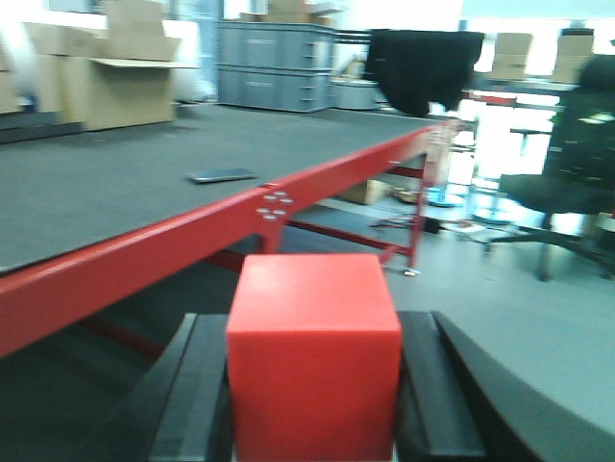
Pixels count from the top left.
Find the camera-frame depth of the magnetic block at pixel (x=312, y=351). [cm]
about 9.5 centimeters

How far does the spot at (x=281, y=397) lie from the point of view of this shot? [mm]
about 102 millimeters

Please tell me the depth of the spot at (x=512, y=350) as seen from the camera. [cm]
about 291.4 centimeters

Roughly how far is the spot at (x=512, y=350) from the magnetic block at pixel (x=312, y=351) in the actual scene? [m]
about 3.185 meters

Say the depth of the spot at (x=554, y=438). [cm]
about 6.8 centimeters

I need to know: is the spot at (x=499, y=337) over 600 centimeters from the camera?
no

